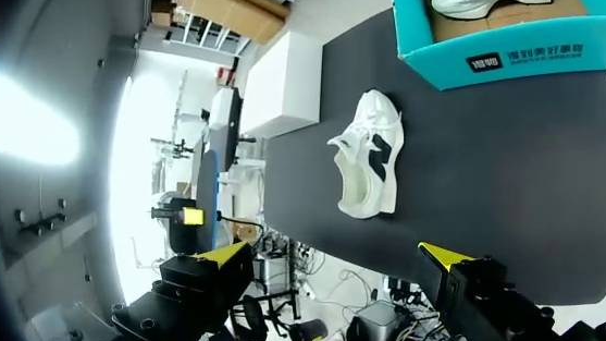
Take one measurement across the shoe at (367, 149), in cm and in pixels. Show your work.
Physical size: about 25.8 cm
Edges: (359, 100), (378, 212)
Apparent size = sqrt((378 - 359)^2 + (212 - 100)^2) = 114 px
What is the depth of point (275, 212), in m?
0.92
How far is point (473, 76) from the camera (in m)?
0.34
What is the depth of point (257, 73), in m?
0.85
